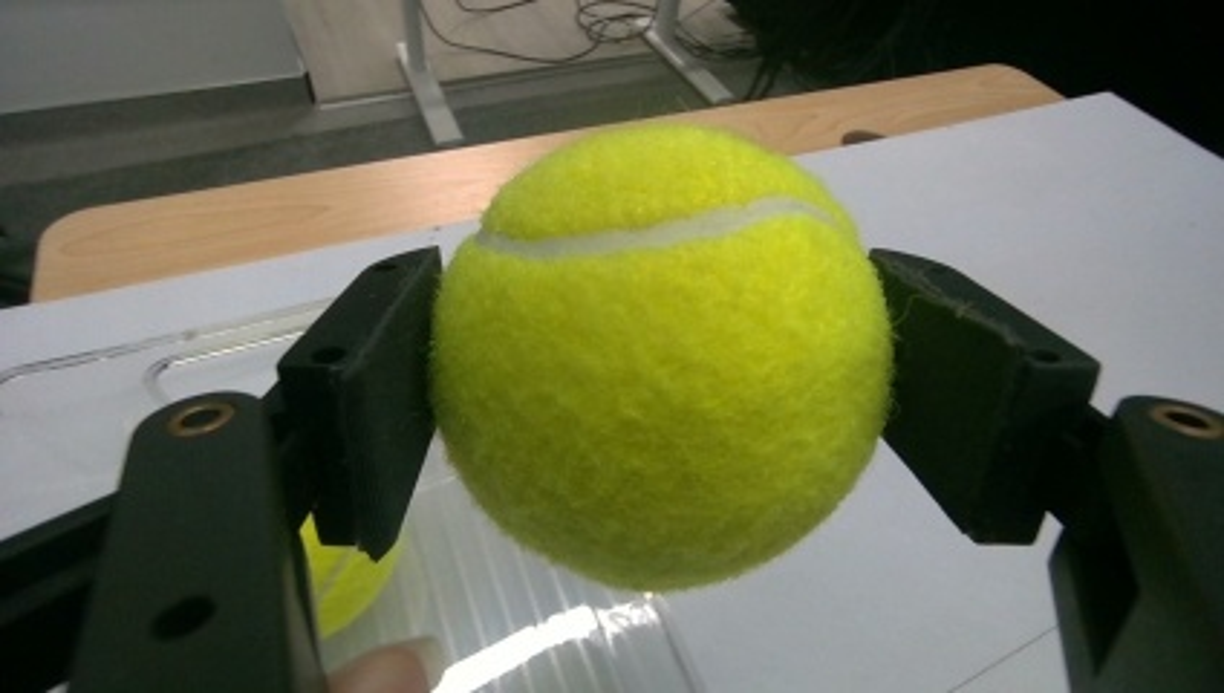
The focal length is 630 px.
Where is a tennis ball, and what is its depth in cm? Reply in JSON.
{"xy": [659, 365], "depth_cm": 7.5}
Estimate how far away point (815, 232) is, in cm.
8.4
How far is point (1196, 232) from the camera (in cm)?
43.1
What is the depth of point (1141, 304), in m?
0.373
